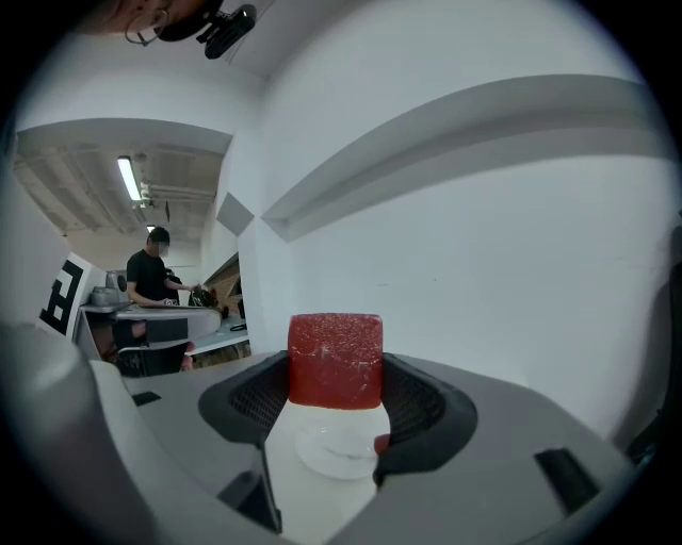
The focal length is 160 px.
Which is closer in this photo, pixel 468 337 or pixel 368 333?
pixel 368 333

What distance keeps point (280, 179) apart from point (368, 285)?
60.6 cm

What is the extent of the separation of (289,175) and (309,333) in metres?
0.71

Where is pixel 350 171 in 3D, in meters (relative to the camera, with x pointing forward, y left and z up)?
(0.528, -0.035, 0.370)

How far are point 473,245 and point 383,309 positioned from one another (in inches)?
13.18

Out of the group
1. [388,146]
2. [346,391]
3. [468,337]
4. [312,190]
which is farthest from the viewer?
[312,190]

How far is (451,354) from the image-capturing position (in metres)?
0.39

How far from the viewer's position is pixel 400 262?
18.90 inches

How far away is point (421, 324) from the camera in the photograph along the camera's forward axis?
44.6cm

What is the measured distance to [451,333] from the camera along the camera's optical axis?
0.39 m

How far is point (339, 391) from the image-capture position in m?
0.09

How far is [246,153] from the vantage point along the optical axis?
2.472 feet

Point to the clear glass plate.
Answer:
(339, 450)

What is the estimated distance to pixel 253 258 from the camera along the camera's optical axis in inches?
32.22

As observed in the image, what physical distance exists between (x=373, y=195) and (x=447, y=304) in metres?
0.42

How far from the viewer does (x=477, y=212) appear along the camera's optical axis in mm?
324

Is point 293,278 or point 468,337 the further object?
point 293,278

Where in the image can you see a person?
(156, 280)

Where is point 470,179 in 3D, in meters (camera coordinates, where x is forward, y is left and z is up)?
(0.322, -0.345, 0.250)
